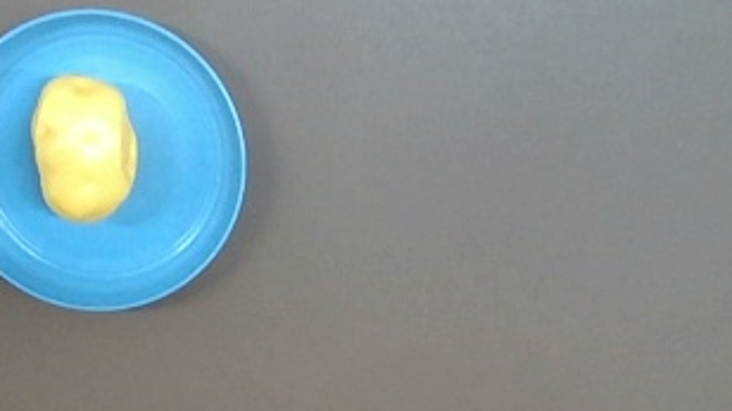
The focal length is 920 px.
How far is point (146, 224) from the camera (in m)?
0.620
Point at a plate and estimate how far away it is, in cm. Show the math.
Location: (122, 262)
Endpoints: (95, 10), (95, 310)
Span in the image = 310 − 10 = 300 px
True span ≈ 19.6 cm
Distance from the camera = focal length × true span ÷ span in the image = 920 × 19.6 ÷ 300 = 60.1 cm
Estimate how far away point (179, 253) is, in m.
0.618
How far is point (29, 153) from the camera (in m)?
0.609
